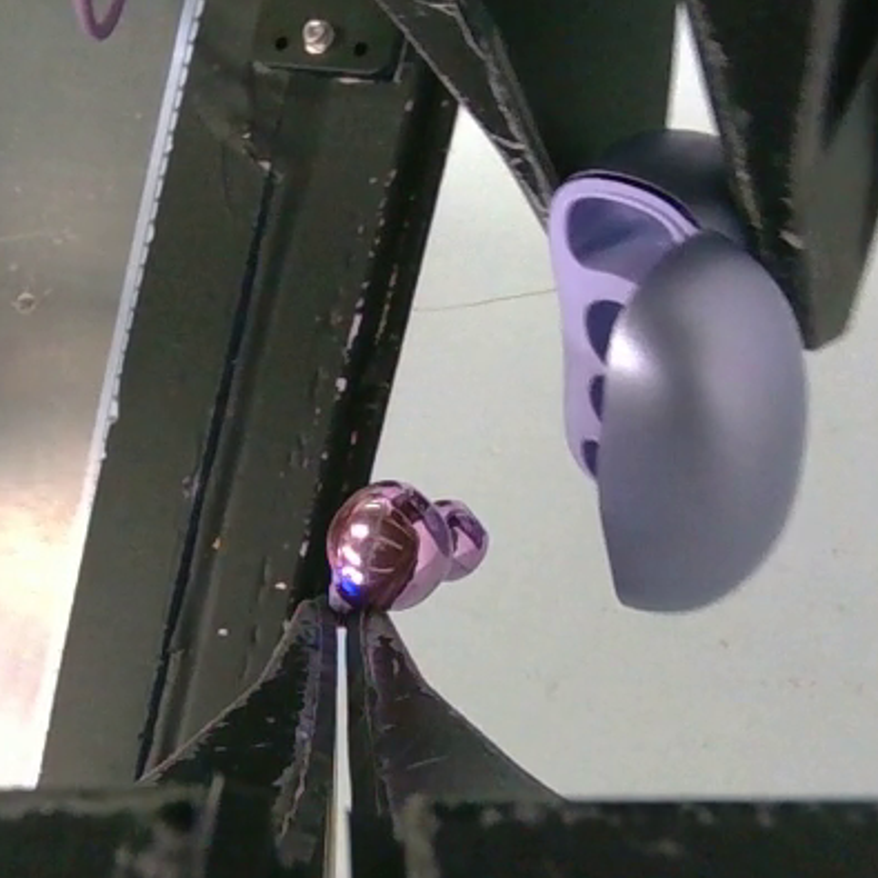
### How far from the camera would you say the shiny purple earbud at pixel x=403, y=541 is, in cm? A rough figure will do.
13 cm.

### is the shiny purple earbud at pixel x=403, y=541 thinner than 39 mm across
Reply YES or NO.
YES.

